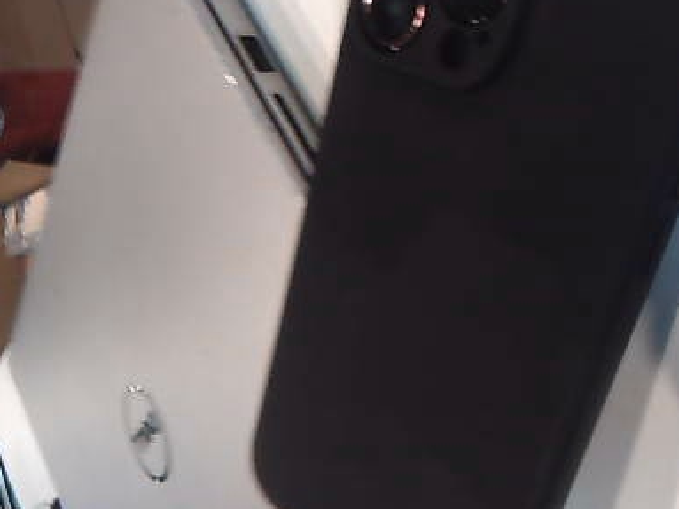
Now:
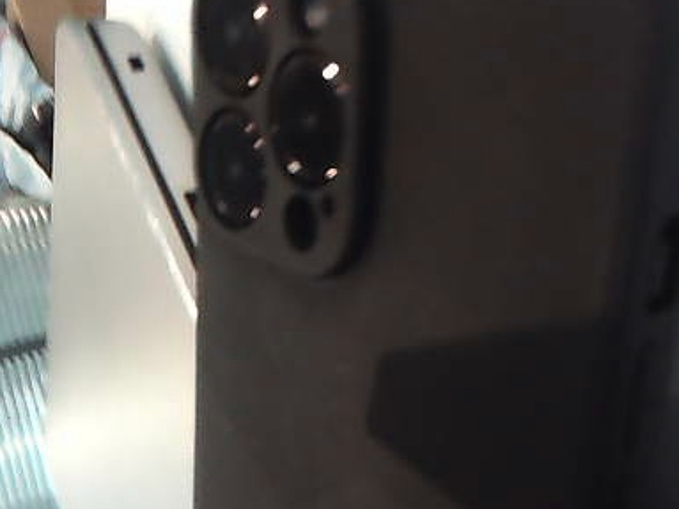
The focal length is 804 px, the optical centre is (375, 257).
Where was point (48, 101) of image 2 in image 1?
out of view
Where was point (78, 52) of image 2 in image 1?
out of view
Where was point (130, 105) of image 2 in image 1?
out of view
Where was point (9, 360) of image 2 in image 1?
out of view
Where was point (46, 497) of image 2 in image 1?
out of view
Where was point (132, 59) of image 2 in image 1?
out of view
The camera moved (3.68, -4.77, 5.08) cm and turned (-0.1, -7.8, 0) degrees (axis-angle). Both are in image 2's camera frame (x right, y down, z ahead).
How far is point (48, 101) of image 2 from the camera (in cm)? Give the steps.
Same point in image 1: out of view, so can't triangulate
Depth by eye ≈ 138.8 cm
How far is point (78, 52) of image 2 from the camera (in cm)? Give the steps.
Same point in image 1: out of view, so can't triangulate
Depth by eye ≈ 19.4 cm
